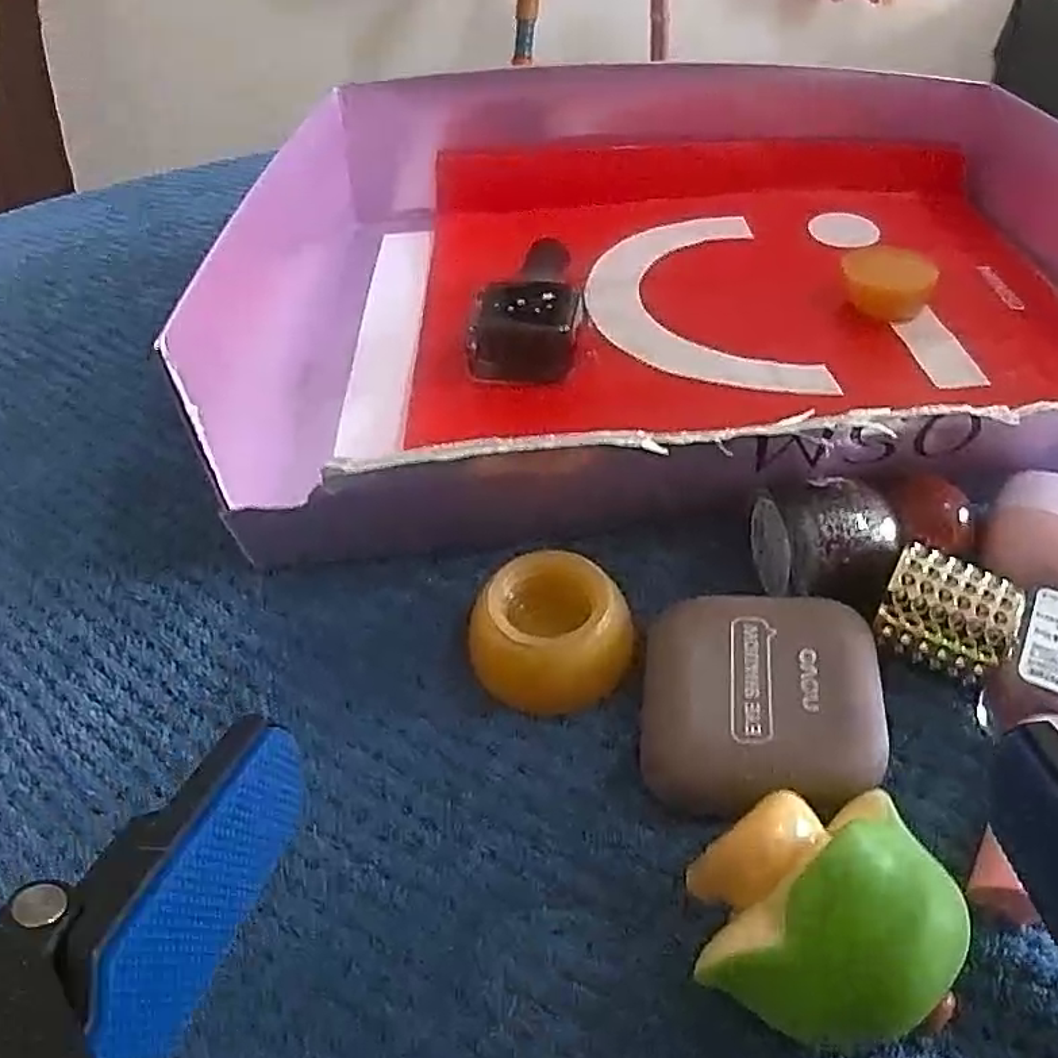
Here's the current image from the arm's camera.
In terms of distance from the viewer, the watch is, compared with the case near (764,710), farther.
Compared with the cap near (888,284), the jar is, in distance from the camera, closer.
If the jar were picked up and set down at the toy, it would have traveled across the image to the right.
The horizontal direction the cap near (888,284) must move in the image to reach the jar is left.
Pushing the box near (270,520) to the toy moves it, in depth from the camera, closer
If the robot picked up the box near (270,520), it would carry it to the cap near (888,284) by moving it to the right in the frame.
